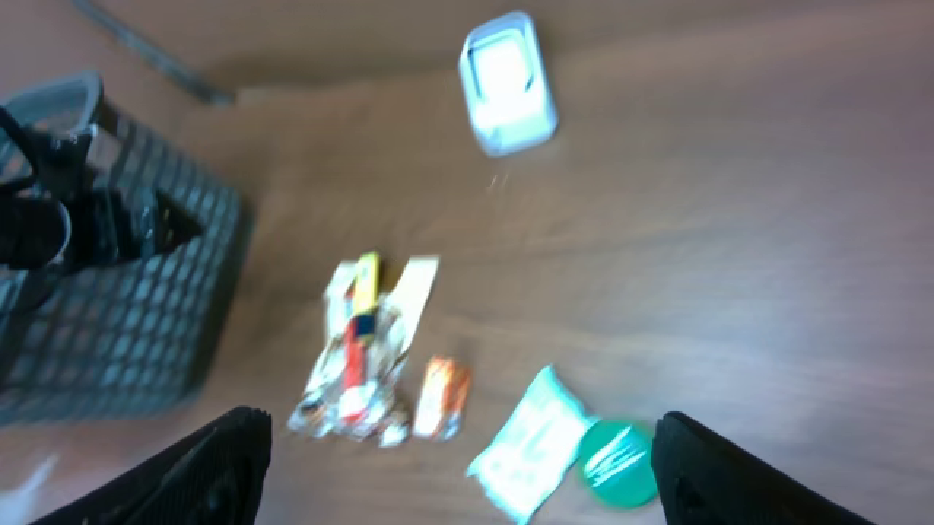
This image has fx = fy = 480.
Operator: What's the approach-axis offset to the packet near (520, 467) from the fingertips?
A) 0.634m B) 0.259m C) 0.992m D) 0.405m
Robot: B
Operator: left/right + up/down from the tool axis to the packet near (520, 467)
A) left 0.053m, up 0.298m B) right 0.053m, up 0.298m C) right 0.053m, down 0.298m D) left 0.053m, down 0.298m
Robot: C
